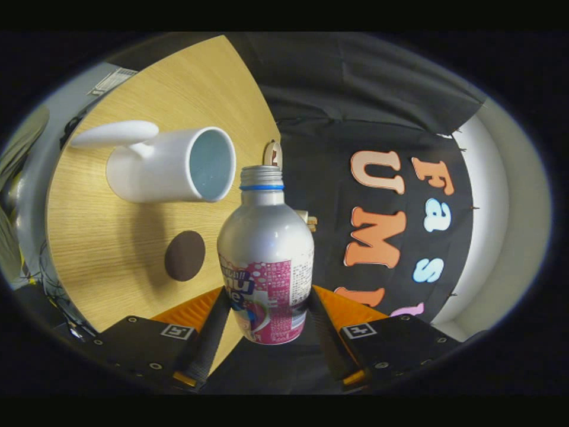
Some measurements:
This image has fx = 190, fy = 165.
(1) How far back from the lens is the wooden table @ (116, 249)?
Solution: The depth is 12.6cm.
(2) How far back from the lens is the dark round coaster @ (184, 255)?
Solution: The depth is 25.2cm.
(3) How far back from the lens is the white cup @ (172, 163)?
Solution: The depth is 11.6cm.
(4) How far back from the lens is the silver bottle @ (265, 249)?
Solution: The depth is 10.6cm.
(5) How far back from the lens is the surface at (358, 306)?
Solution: The depth is 10.6cm.
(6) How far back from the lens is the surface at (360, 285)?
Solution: The depth is 81.3cm.
